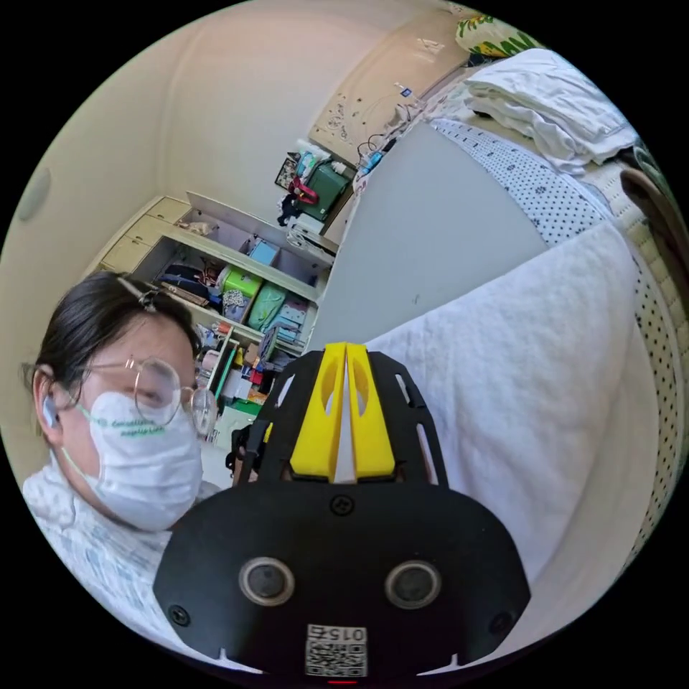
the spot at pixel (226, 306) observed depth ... 269.0 centimetres
